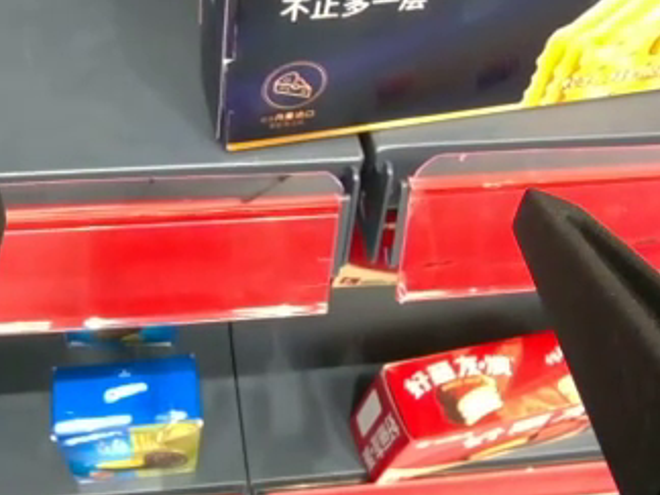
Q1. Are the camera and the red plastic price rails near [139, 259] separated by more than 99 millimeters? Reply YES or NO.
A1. YES.

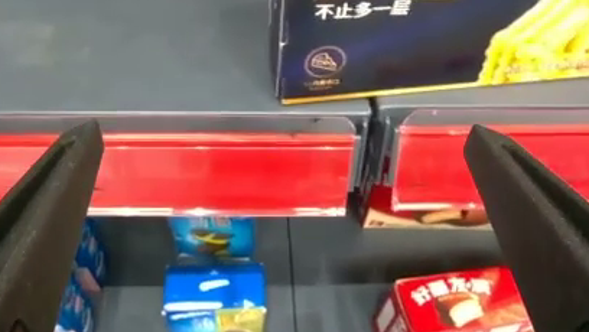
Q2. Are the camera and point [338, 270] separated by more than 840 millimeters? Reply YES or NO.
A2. NO.

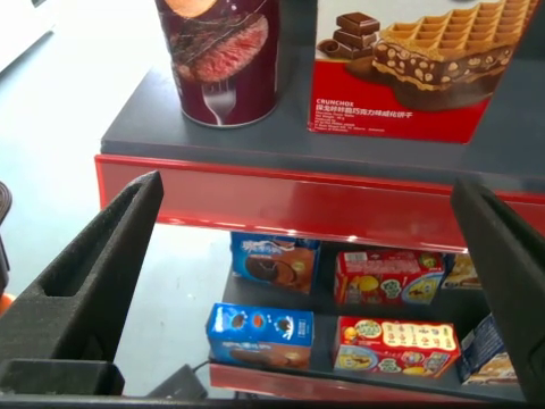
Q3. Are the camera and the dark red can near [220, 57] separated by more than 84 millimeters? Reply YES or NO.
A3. YES.

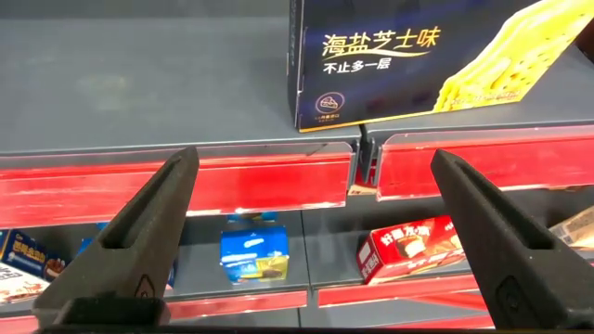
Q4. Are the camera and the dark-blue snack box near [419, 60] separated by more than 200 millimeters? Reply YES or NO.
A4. NO.

